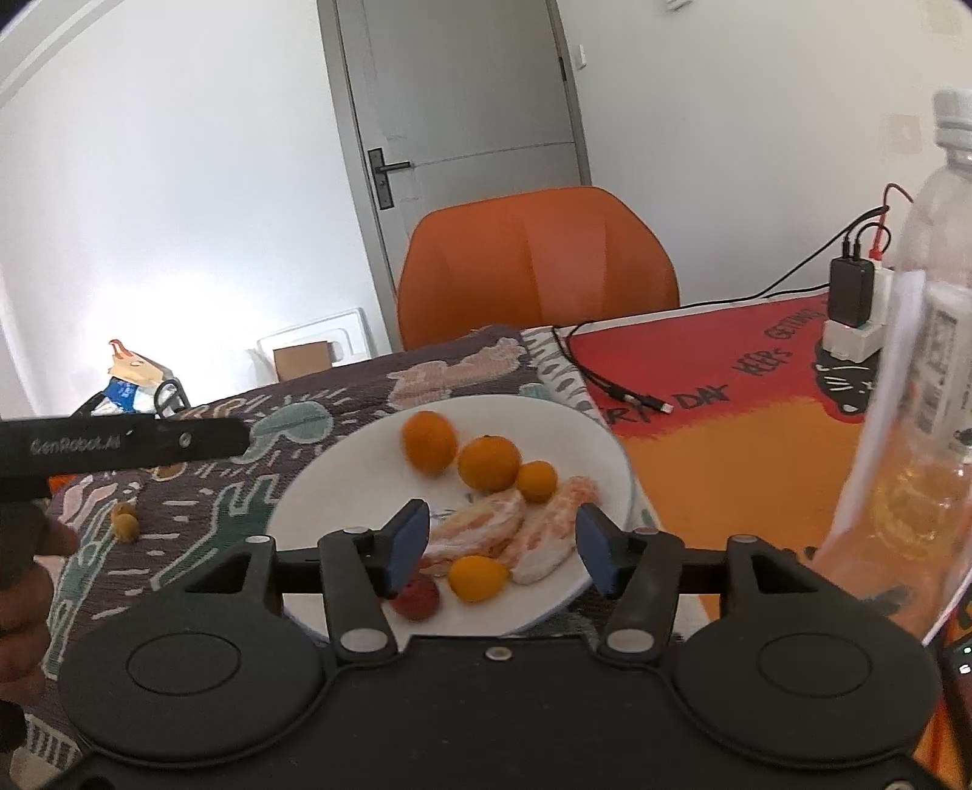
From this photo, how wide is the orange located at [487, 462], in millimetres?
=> 37mm
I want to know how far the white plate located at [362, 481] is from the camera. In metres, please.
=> 0.291m
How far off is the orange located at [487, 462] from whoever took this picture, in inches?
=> 10.5in
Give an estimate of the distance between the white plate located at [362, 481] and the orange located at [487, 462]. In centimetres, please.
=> 8.9cm
